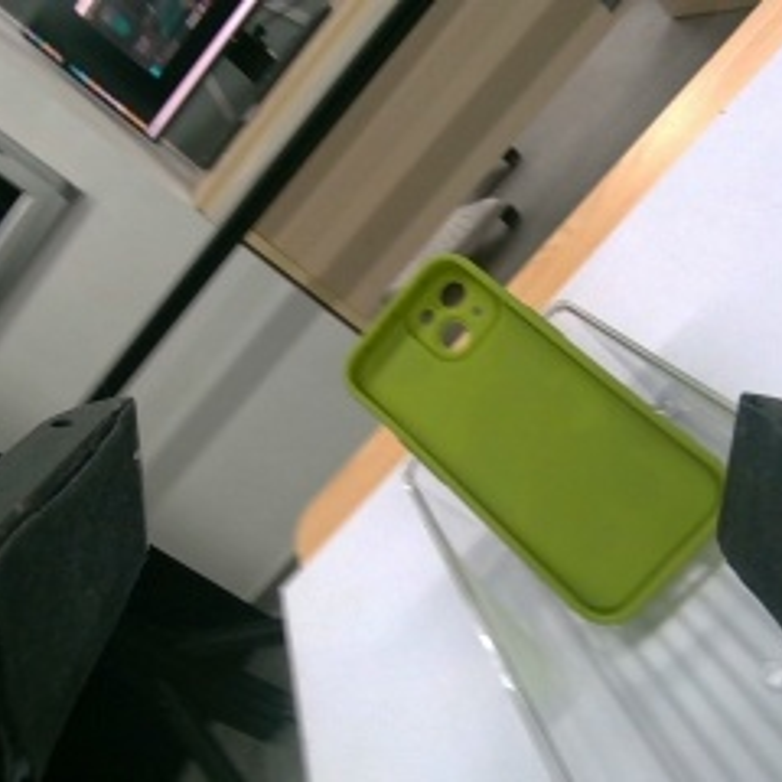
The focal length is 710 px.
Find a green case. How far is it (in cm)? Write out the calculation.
Location: (571, 467)
Opposite edges: (399, 299), (679, 567)
Size in pixels = sqrt((679 - 399)^2 + (567 - 299)^2) = 388 px
Actual size: about 15.2 cm
Distance = focal length * actual size / size in pixels = 710 * 15.2 / 388 = 27.8 cm
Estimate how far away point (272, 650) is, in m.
1.490
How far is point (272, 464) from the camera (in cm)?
157.8
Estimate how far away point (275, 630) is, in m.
1.391
